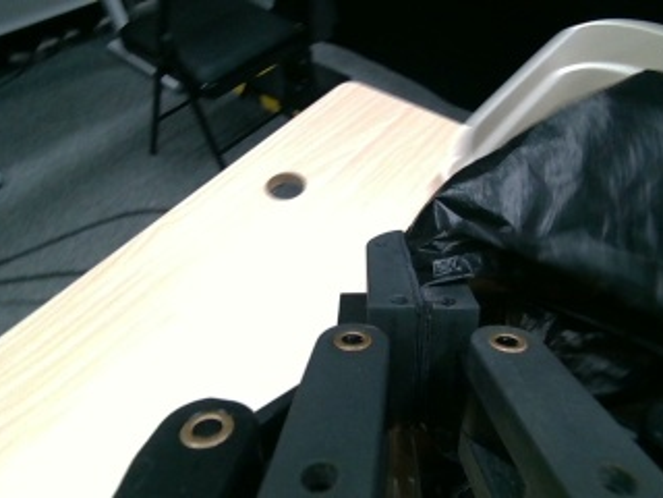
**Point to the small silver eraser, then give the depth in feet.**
I can't tell, because I don't see any small silver eraser.

**How far off is the bin at (570, 71) from whoever took this picture?**
about 0.7ft

